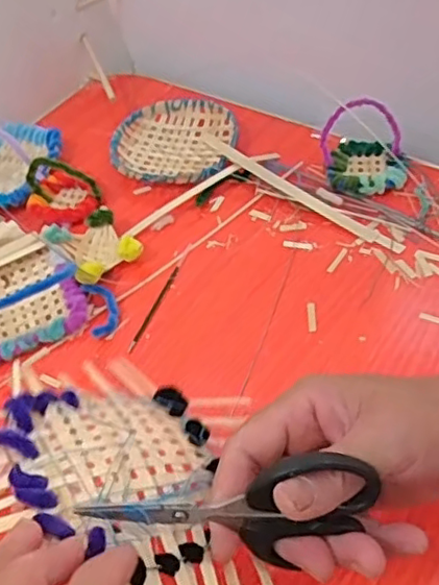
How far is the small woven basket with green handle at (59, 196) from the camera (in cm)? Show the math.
Opposite edges: (25, 203), (103, 203)
Physical span ~ 6.3 cm
Apparent span = 103 - 25 = 78 px
Focal length ~ 650 px
Depth = focal length * physical span / apparent span = 650 * 6.3 / 78 = 52.5 cm
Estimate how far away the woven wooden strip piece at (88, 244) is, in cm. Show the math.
Opposite edges: (49, 225), (100, 279)
Physical span ~ 5.6 cm
Apparent span = sqrt((100 - 49)**2 + (279 - 225)**2) = 74 px
Depth = focal length * physical span / apparent span = 650 * 5.6 / 74 = 49.2 cm
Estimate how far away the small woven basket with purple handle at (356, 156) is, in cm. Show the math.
Opposite edges: (363, 97), (363, 196)
Physical span ~ 7.9 cm
Apparent span = 196 - 97 = 99 px
Depth = focal length * physical span / apparent span = 650 * 7.9 / 99 = 51.9 cm
